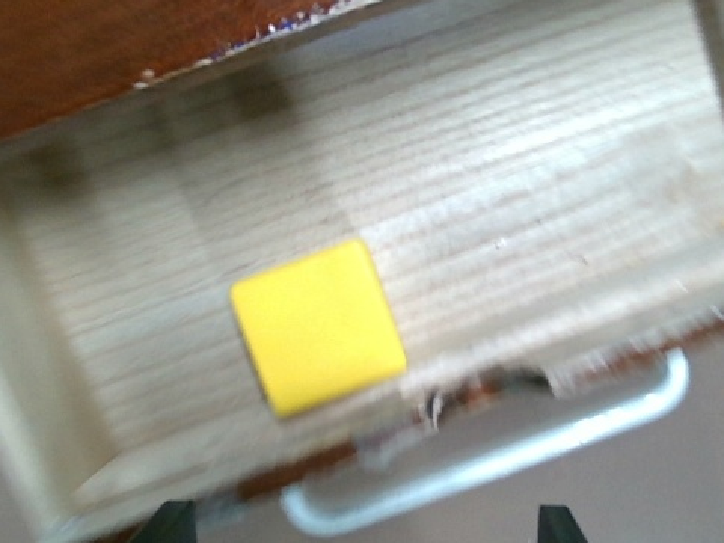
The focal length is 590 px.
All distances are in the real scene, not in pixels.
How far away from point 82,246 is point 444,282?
6.09 inches

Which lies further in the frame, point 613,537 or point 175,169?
point 613,537

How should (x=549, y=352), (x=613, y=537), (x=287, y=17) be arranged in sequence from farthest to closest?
(x=613, y=537) > (x=549, y=352) > (x=287, y=17)

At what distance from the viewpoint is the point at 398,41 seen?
9.79 inches

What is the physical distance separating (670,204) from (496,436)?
0.127m

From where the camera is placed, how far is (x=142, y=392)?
0.259 m

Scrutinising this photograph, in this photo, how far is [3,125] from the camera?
6.56 inches

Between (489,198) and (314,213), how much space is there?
75mm

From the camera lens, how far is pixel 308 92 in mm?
251

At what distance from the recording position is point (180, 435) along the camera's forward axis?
0.256 m

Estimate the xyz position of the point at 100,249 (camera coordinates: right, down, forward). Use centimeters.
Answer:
(-11.0, -0.9, 25.7)

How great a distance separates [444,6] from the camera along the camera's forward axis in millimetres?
246

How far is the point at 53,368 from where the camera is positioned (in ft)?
0.808

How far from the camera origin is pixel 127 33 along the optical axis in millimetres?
165

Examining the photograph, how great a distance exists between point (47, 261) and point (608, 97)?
0.817 feet

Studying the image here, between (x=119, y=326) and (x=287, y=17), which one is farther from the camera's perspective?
(x=119, y=326)

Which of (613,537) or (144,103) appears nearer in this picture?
(144,103)

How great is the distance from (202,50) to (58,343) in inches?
5.99

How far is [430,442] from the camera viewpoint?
23.1 centimetres

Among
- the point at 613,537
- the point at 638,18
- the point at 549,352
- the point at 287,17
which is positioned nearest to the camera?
the point at 287,17

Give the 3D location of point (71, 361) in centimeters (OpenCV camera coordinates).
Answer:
(-12.3, 3.9, 25.6)

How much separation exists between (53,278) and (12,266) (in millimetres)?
17

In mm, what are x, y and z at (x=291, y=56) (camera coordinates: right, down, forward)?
(-28, -89, 251)
